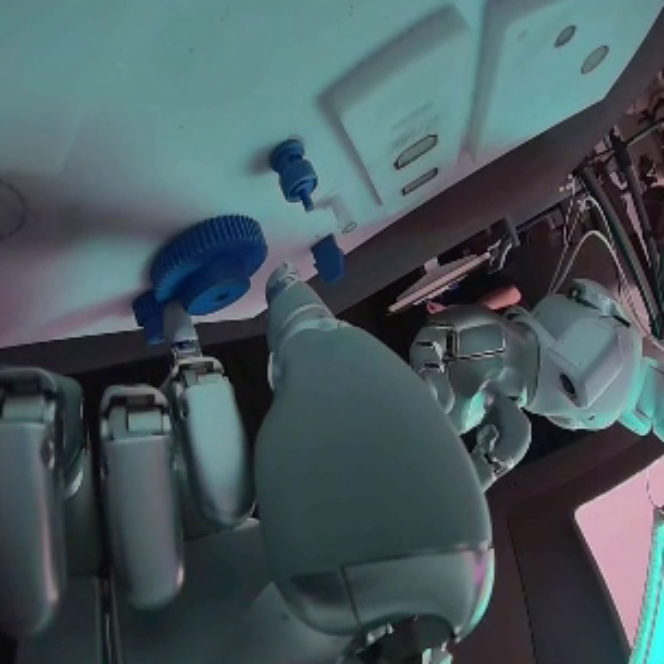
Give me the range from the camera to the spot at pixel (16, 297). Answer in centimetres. 6.6 centimetres.
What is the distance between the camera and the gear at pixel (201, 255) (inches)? 4.4 inches.
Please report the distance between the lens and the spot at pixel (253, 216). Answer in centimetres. 12.8 centimetres.
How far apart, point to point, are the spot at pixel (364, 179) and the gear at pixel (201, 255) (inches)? 3.7 inches.
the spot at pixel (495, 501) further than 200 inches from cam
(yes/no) No.
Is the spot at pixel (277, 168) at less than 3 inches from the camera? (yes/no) No.
